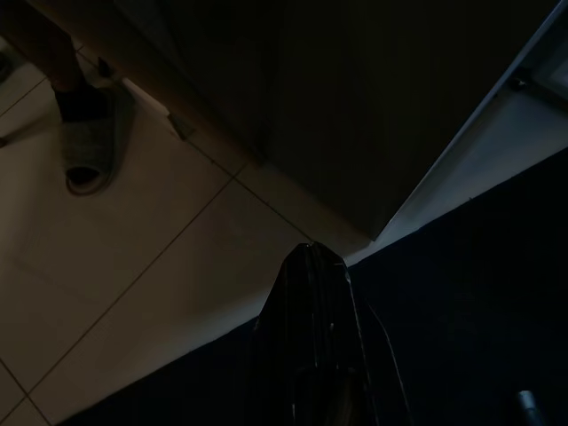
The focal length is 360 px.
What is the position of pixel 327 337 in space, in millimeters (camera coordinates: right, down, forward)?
(8, 24, 70)

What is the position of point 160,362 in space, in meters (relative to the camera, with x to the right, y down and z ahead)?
(-0.236, 0.281, 0.682)

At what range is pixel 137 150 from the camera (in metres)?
0.823

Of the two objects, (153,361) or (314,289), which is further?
(153,361)

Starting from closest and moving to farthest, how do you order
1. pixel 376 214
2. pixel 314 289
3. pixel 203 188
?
pixel 314 289
pixel 376 214
pixel 203 188

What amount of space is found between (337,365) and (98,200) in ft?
2.773

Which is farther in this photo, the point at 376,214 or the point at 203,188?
the point at 203,188

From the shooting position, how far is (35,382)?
691mm

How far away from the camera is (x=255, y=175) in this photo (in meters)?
0.781

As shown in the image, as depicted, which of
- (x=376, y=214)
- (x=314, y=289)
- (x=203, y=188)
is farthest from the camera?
(x=203, y=188)

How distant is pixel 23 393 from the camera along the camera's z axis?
688 mm

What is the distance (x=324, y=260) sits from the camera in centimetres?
9.1

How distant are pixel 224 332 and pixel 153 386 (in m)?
0.162

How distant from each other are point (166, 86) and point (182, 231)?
399 mm

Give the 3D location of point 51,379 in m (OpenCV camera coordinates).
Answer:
(-0.450, 0.317, 0.691)

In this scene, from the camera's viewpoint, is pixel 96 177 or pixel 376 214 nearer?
pixel 376 214

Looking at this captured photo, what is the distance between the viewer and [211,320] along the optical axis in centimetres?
69.8

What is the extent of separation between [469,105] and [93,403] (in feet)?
2.532

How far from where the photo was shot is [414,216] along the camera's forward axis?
716 millimetres

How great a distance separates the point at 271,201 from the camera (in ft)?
2.497

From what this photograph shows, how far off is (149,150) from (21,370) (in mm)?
509

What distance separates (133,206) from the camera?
2.580 ft

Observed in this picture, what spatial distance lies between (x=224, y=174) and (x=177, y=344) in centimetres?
36.0
